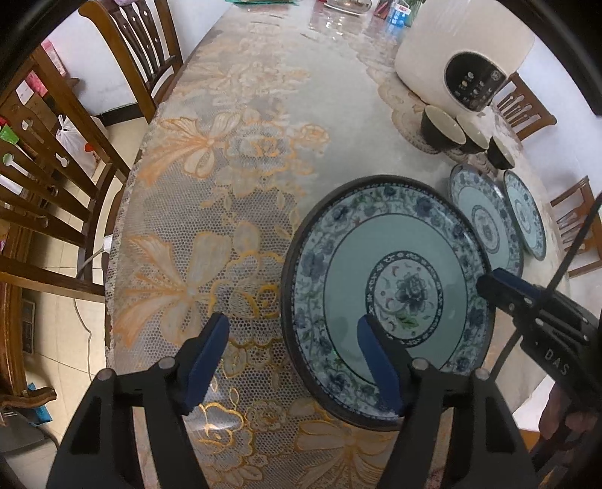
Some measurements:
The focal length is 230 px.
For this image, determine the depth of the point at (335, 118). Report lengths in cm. About 19.6 centimeters from the camera.
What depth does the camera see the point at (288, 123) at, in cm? It's roughly 18.4 centimeters from the lens.
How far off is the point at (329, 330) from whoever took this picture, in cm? 13.2 centimeters or so.
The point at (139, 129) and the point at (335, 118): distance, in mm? That's roughly 1441 millimeters.
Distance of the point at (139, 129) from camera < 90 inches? yep
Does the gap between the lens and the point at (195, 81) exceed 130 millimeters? yep
